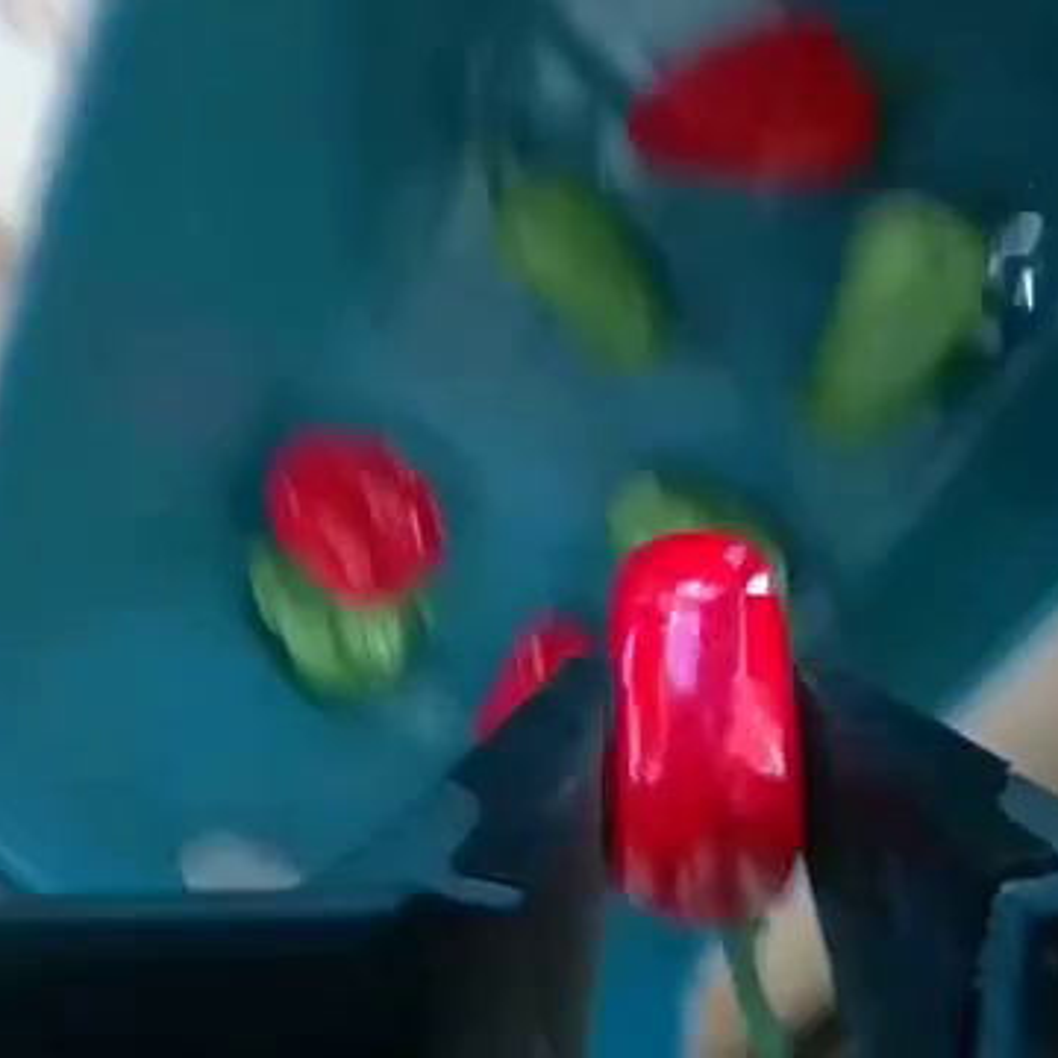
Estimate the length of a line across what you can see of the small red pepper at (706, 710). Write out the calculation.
Physical size ≈ 3.9 cm
Edge pixels: (706, 530), (706, 921)
Apparent size = 921 - 530 = 391 px
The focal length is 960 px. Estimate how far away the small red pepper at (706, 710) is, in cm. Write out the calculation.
Depth = focal length * physical size / apparent size = 960 * 3.9 / 391 = 9.6 cm
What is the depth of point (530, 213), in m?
0.174
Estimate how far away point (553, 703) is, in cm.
9.0
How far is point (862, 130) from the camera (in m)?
0.159
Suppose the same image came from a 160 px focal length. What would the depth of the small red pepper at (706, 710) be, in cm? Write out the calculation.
Depth = focal length * physical size / apparent size = 160 * 3.9 / 391 = 1.6 cm
